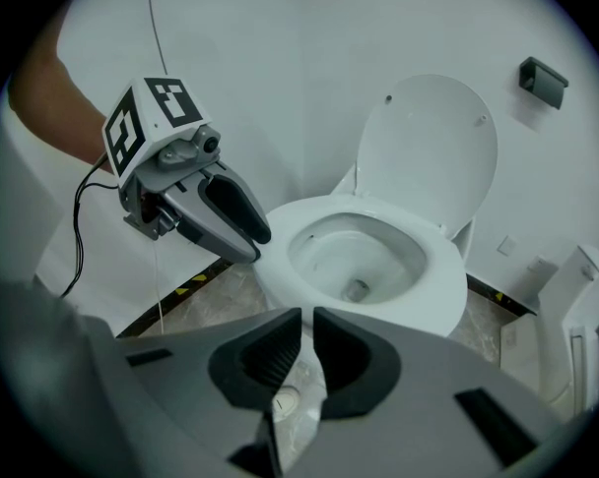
Prompt: Is the spot at pixel column 332, row 177 more remote from the camera than the spot at pixel column 235, row 182?
Response: yes

Prompt: If I drew a straight line from the spot at pixel column 332, row 177 to the spot at pixel column 412, row 142, how long would it be?
Response: approximately 22.3 inches

Prompt: Estimate the distance between the camera and the spot at pixel column 342, row 187.
Response: approximately 18.2 inches

